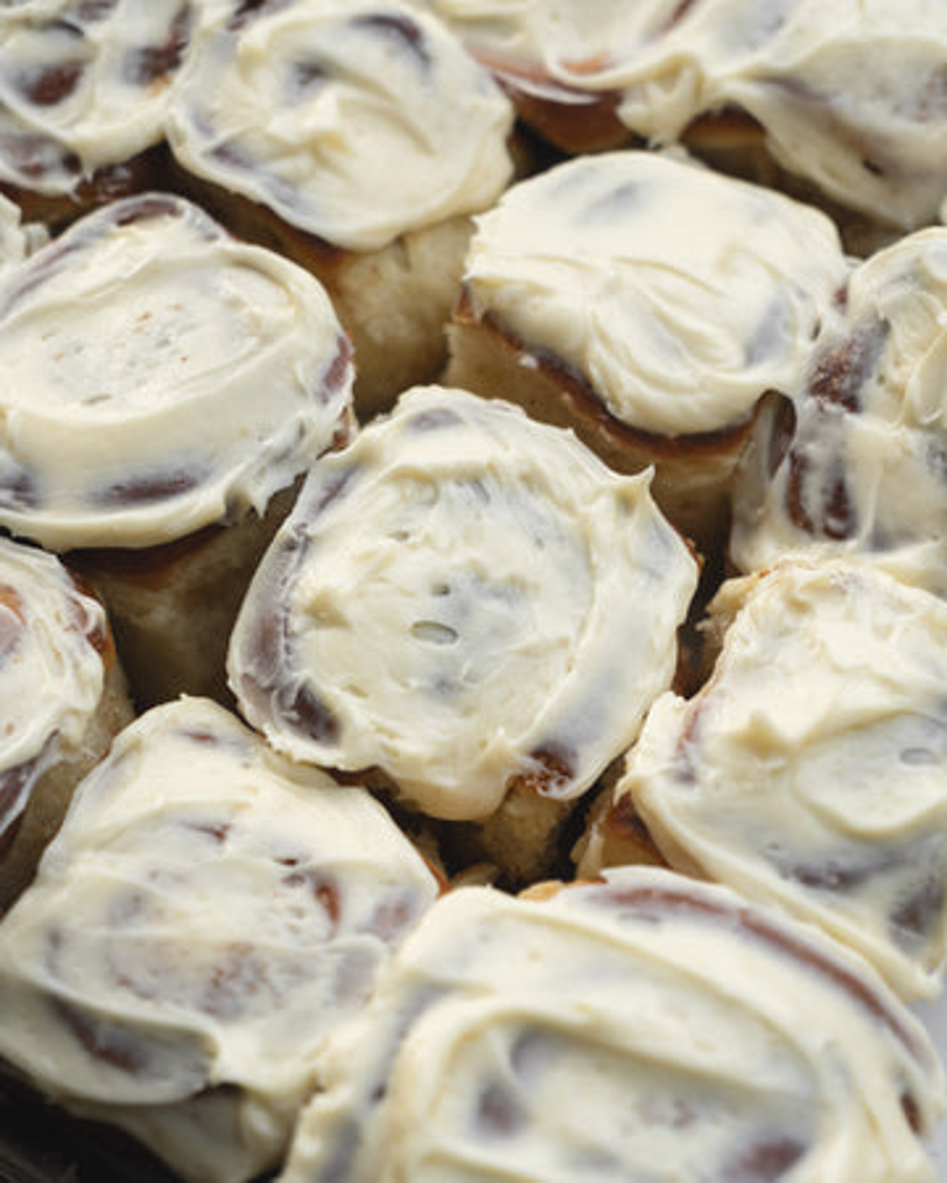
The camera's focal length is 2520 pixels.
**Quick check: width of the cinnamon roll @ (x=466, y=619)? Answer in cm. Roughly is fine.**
I'd put it at 8cm.

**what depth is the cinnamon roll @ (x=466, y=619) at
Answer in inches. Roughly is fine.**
16in, roughly.

